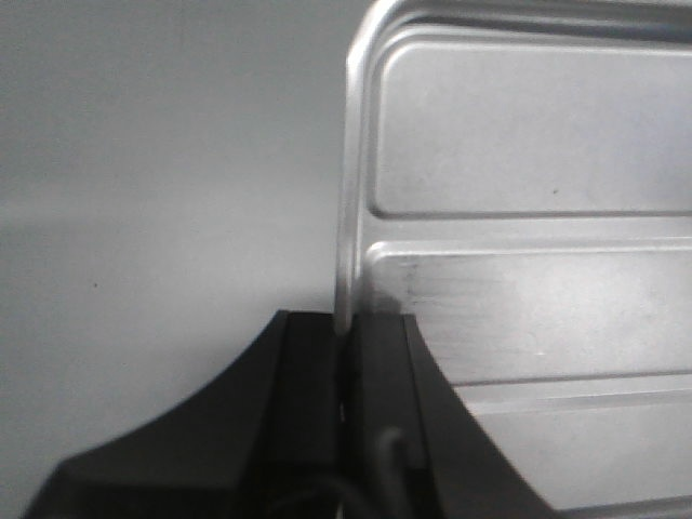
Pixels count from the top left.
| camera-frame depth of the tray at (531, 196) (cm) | 13.1 |
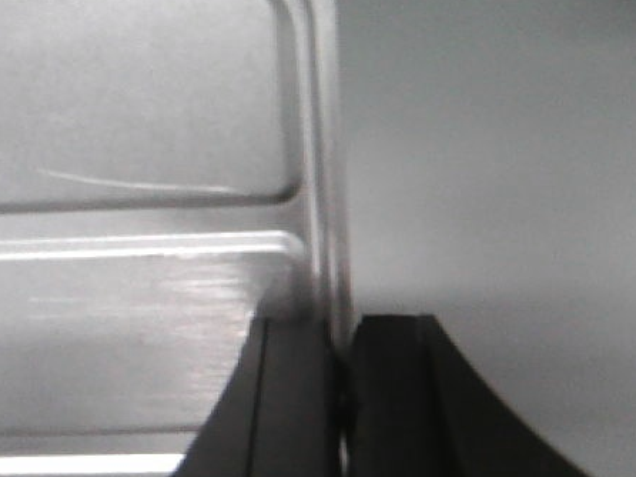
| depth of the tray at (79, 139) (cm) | 11.8 |
